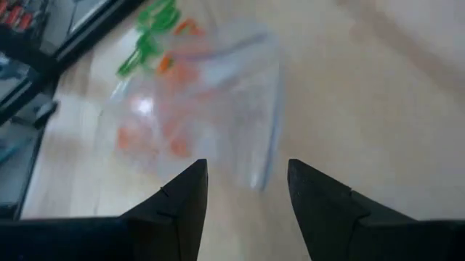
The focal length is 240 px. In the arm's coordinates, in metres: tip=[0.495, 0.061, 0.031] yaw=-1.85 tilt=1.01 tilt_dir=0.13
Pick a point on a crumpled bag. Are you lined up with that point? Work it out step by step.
Crumpled bag: at (211, 94)
Going straight down, the gripper lands at: (285, 188)
Error right in the image ≈ -0.056 m
Error up in the image ≈ 0.089 m
Image right, in the arm's axes = (cos(yaw), sin(yaw)) = (cos(-1.85), sin(-1.85)) = (-0.276, -0.961)
Image up, in the arm's axes = (-sin(yaw), cos(yaw)) = (0.961, -0.276)
Move = error right × image right + error up × image up = -0.056 × (-0.276, -0.961) + 0.089 × (0.961, -0.276) = (0.101, 0.029) m
New position = tip + move = (0.495, 0.061) + (0.101, 0.029) = (0.596, 0.090) m
Length of the move = √(0.101² + 0.029²) = 0.105 m
Lined up (within 0.02 m)? 0.105 ≥ 0.02, so no
